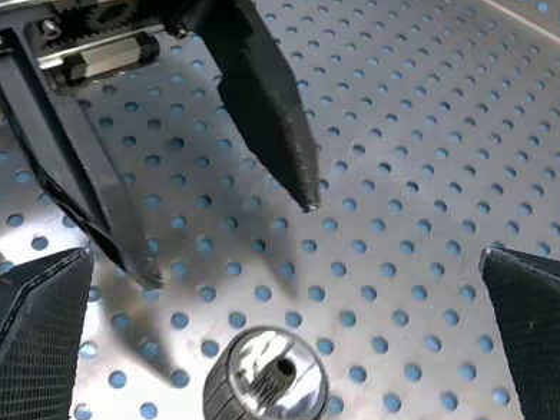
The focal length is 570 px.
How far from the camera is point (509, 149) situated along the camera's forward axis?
29.4 centimetres

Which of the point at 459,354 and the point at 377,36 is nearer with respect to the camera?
the point at 459,354

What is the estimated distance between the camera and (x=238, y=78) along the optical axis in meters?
0.177

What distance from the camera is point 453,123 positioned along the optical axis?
297mm

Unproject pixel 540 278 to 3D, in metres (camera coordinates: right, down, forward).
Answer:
(0.038, 0.010, 0.087)

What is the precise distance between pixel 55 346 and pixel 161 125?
0.610ft

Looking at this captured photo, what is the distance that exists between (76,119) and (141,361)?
9.5 cm

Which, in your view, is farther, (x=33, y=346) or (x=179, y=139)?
(x=179, y=139)

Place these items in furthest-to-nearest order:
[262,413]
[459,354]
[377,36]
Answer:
[377,36]
[459,354]
[262,413]

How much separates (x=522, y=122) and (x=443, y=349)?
14.6 centimetres

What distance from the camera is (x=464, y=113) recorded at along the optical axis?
0.304 m

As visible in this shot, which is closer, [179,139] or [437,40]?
[179,139]

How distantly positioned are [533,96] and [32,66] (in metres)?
0.277

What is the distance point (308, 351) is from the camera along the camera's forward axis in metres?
0.189

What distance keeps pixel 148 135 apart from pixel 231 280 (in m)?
0.079

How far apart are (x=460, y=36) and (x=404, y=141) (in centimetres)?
10.3

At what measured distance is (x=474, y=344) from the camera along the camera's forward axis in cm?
22.8

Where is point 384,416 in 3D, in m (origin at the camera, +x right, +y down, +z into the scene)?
(0.036, 0.073, 0.204)

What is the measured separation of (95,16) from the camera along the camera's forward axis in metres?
0.150

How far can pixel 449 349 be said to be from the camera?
22.5 centimetres

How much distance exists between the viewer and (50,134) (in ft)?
0.453

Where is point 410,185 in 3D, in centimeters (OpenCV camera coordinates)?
(6.0, -1.1, 26.9)

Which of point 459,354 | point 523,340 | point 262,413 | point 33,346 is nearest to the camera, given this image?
point 33,346
